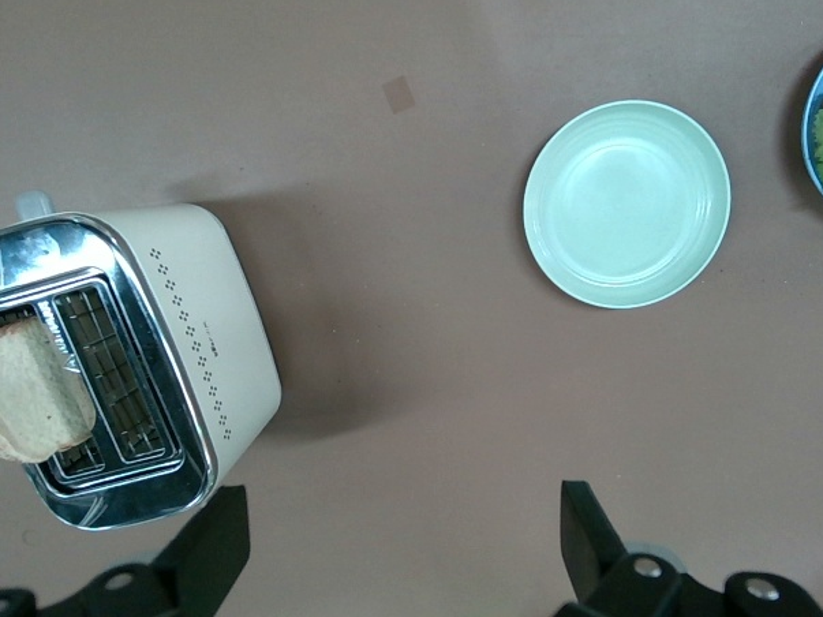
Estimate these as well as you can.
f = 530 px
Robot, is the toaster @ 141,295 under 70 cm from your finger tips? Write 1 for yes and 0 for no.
1
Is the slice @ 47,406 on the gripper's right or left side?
Left.
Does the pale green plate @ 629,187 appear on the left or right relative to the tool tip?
Right.
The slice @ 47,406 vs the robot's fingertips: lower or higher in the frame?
Higher.
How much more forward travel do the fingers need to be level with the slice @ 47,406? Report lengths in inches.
8.8 in.
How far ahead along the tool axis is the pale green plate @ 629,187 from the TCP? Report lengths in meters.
0.370 m.
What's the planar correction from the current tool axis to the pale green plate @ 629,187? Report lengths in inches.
Right: 7.7 in, then up: 5.4 in.
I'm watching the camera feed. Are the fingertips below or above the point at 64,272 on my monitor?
Below.
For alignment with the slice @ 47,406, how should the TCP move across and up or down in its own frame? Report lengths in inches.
Left: 11.2 in, then down: 1.6 in.
